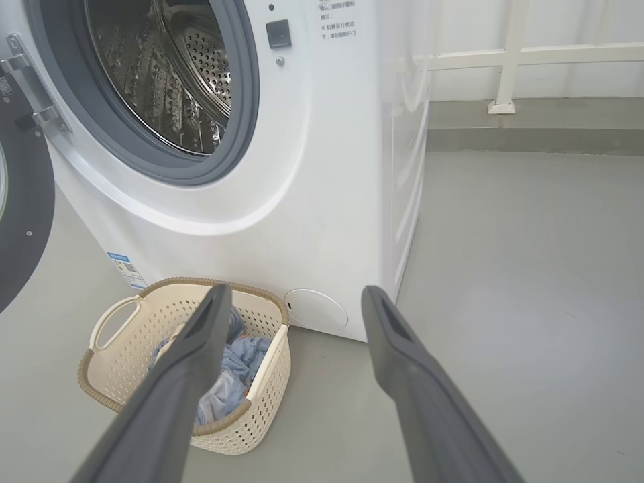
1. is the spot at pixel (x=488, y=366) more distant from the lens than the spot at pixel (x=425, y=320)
No.
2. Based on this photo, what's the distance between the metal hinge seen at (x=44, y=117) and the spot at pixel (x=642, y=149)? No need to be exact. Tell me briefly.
My estimate is 135 centimetres.
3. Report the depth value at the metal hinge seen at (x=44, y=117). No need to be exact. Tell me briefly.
It's 46 centimetres away.
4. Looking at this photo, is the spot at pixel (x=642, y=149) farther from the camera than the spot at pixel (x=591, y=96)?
No.
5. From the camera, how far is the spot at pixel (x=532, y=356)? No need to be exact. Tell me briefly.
That's 53 centimetres.
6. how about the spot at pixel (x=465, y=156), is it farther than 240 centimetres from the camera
No.
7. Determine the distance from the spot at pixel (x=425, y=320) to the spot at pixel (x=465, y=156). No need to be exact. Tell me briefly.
My estimate is 66 centimetres.
